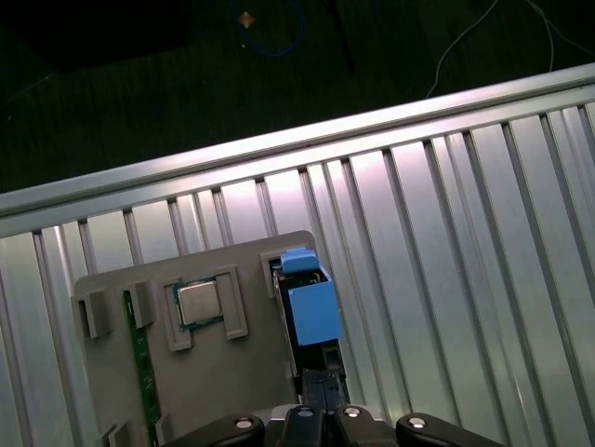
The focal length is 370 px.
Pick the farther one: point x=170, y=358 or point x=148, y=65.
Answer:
point x=148, y=65
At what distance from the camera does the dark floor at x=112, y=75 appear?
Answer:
about 110.3 cm
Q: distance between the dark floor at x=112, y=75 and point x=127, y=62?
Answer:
about 6.0 cm
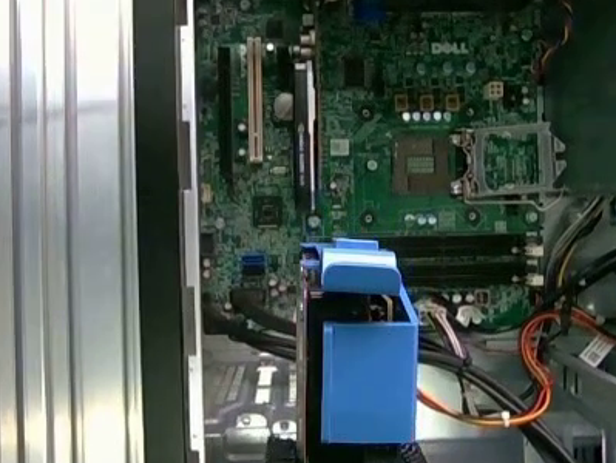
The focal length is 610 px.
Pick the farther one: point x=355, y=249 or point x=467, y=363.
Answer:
point x=467, y=363
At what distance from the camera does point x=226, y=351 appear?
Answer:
about 44.1 cm
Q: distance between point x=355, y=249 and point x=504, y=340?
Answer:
about 33.2 cm
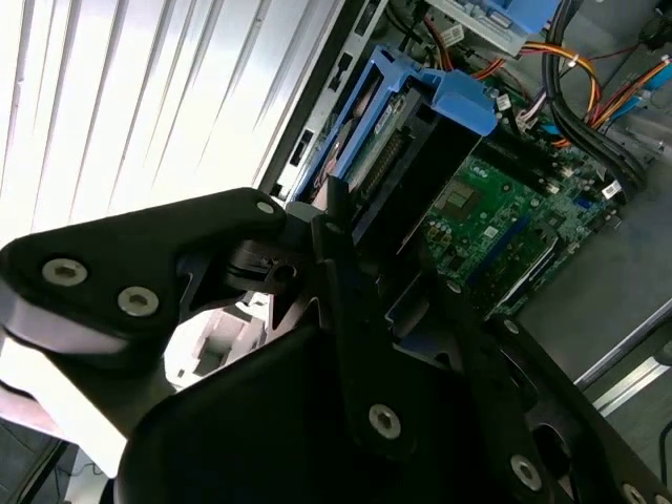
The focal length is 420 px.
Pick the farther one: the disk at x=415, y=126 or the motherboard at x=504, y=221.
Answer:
the motherboard
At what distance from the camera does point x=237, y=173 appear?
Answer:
about 46.4 cm
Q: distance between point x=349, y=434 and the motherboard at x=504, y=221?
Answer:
about 44.7 cm
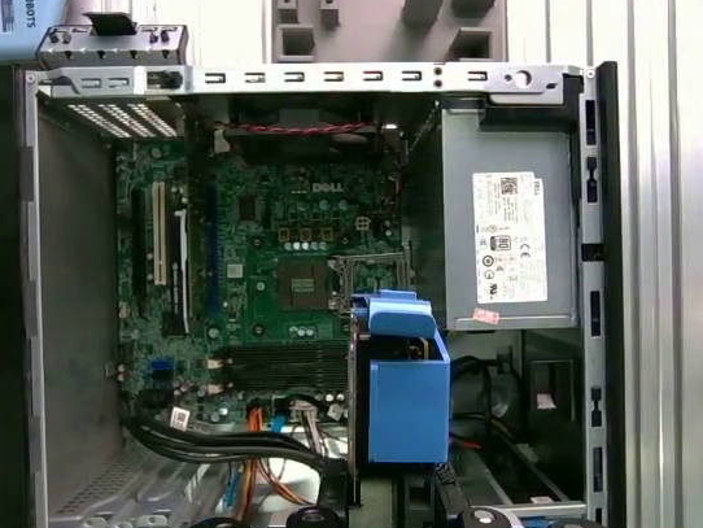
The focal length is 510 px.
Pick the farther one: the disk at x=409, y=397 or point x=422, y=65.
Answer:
point x=422, y=65
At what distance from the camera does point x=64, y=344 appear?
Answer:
about 35.6 cm
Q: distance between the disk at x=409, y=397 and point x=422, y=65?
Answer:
about 22.1 cm
